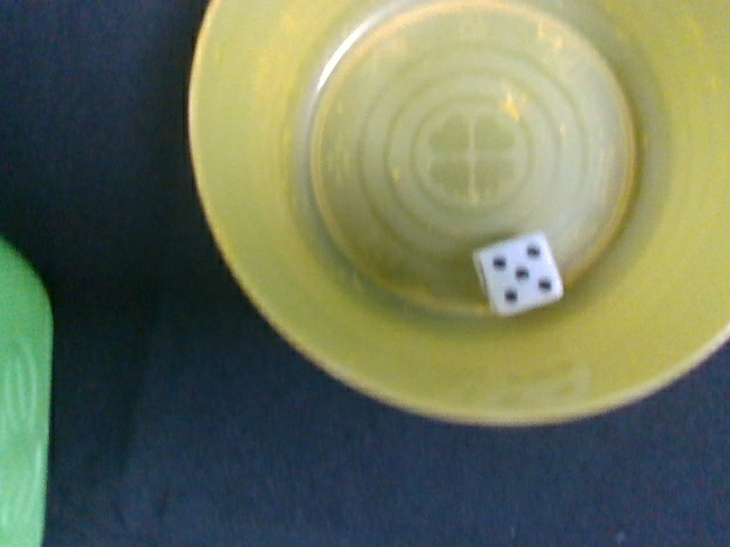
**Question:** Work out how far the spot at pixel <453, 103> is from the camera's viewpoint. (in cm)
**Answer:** Around 18.0cm

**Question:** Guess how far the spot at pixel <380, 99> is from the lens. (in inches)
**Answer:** Around 7.1in

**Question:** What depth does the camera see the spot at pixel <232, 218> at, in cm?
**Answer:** Around 14.0cm

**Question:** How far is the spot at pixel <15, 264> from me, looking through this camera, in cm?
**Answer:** Around 16.2cm

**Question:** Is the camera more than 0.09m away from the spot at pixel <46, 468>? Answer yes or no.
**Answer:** Yes

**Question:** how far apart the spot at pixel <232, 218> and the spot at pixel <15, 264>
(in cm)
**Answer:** Around 5.9cm

